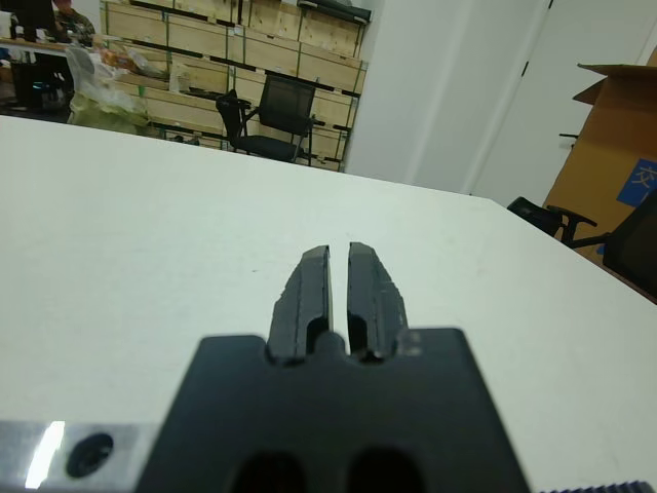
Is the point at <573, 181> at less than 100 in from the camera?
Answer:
yes
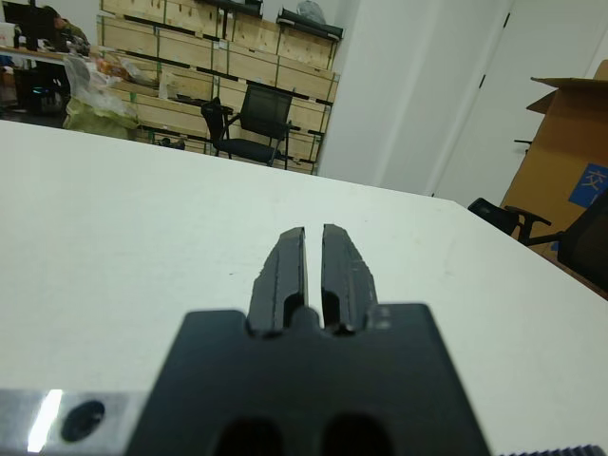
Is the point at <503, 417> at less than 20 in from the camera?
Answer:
yes
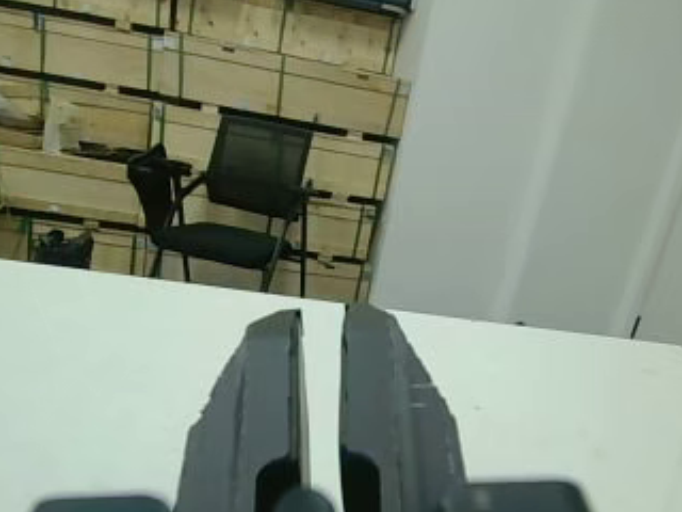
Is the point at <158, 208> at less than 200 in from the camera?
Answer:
yes
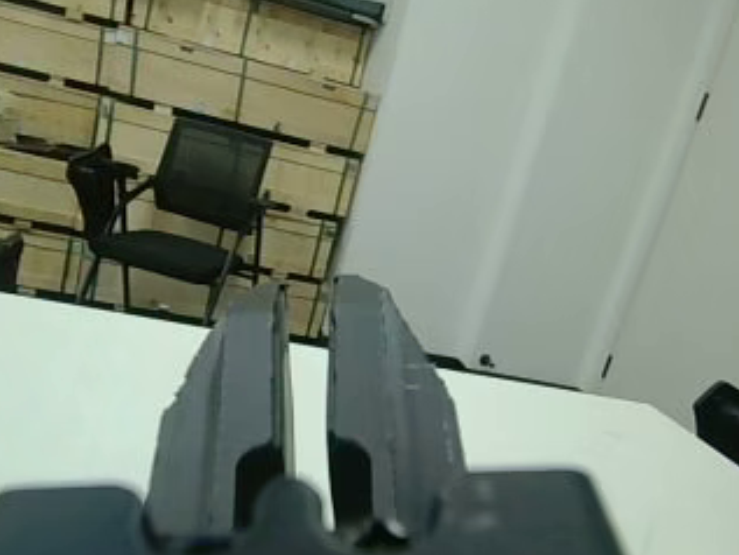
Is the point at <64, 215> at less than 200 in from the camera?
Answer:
yes
